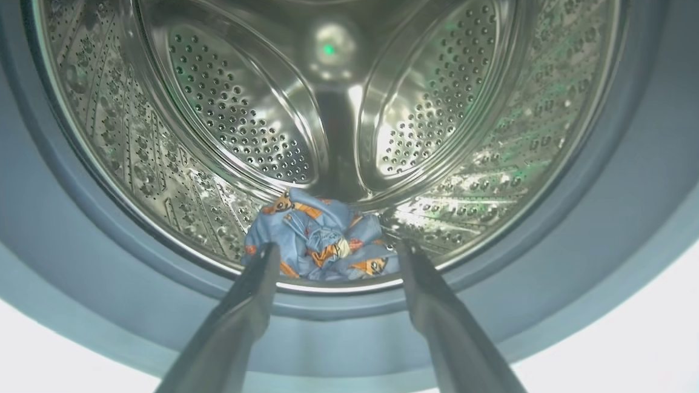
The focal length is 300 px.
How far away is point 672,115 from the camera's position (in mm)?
122

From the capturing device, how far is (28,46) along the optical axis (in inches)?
5.12

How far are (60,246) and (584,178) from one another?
276 mm

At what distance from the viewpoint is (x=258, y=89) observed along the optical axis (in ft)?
1.386

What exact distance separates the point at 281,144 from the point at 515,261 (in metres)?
0.344

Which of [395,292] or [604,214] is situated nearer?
[604,214]

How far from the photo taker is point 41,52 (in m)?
0.138

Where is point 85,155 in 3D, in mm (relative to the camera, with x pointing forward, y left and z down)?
(168, 152, -24)

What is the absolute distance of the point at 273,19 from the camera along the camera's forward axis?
37.8 centimetres

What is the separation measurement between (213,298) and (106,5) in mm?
337

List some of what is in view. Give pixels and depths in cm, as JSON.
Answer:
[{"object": "drum", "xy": [232, 104], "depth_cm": 41.6}]

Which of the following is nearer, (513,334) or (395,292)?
(513,334)

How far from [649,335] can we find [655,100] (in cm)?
14.7

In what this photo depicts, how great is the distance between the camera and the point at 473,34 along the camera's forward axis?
1.328ft

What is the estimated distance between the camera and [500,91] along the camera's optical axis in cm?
41.7

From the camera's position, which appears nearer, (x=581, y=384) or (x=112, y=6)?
(x=581, y=384)

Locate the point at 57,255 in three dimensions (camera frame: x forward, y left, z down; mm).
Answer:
(130, 135, 27)

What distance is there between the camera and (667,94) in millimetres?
124
